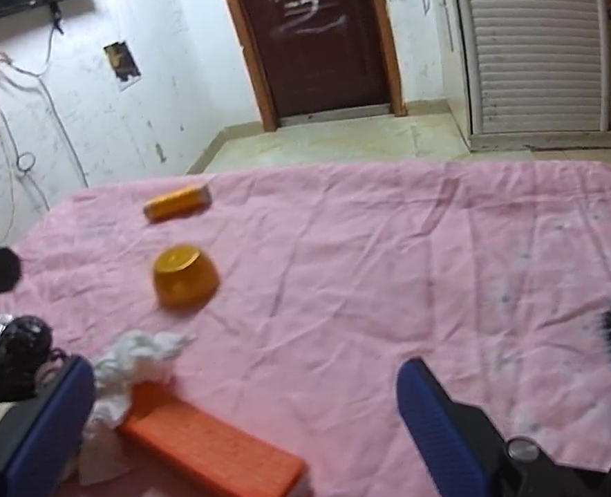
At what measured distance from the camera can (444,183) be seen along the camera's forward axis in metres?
0.282

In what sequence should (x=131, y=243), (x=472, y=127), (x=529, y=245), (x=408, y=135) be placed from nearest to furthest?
(x=529, y=245) → (x=131, y=243) → (x=472, y=127) → (x=408, y=135)

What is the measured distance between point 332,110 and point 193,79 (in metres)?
0.884

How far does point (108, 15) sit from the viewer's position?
1.551 m

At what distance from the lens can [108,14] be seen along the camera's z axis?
155.1 cm

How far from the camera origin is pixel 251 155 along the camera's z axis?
241.3cm

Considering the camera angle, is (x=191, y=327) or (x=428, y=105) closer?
(x=191, y=327)

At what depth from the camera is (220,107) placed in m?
2.624

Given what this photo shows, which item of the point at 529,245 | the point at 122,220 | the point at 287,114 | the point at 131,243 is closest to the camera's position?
the point at 529,245

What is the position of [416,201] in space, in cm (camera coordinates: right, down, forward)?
(7.5, -3.1, 27.9)

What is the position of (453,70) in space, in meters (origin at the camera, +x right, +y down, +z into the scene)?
(0.762, -0.878, 1.906)

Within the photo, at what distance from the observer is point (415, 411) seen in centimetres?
9.9

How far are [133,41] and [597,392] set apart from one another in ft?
6.990

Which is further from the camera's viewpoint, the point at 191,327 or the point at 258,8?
the point at 258,8

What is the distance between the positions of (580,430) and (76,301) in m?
0.306

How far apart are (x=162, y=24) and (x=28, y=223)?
57.10 inches

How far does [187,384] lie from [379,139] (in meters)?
2.202

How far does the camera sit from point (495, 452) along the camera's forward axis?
73 mm

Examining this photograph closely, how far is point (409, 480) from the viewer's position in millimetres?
137

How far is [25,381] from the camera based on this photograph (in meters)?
0.174

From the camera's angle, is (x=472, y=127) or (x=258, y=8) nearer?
(x=472, y=127)

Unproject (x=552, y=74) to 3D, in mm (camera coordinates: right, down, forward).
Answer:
(1181, -798, 1625)

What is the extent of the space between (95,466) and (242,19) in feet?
8.428
